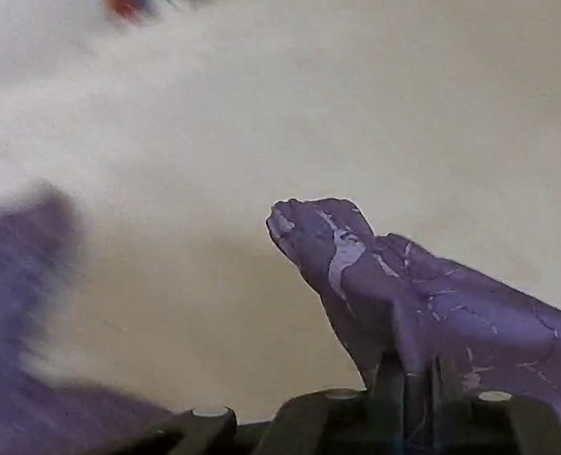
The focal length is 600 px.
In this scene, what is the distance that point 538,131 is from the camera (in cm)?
46.8

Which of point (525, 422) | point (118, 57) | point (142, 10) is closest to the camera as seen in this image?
point (525, 422)

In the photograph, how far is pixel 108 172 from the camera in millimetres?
583

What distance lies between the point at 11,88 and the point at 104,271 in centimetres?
64.7

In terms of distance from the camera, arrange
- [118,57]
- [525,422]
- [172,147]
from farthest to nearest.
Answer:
[118,57] → [172,147] → [525,422]

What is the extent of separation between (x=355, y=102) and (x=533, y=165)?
0.714ft

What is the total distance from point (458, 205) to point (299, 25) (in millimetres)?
525

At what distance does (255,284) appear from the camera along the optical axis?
1.280ft

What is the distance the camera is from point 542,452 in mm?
72

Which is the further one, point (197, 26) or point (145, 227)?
point (197, 26)

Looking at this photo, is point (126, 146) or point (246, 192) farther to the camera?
point (126, 146)

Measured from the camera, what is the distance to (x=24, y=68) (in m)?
1.50

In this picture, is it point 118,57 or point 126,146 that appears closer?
point 126,146

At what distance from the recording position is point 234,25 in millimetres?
922

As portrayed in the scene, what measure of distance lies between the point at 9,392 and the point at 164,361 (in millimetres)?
107

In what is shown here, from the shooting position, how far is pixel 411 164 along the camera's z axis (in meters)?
0.47

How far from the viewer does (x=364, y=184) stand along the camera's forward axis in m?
0.46

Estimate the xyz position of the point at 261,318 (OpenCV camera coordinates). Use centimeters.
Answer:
(-1.2, 5.5, 36.2)

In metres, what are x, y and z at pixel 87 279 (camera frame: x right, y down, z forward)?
(-0.148, 0.038, 0.435)

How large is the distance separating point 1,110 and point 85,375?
2.115 ft

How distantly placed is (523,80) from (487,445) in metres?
0.54

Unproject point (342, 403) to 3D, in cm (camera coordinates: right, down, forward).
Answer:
(1.0, 3.0, 9.9)

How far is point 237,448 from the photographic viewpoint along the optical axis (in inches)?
3.47
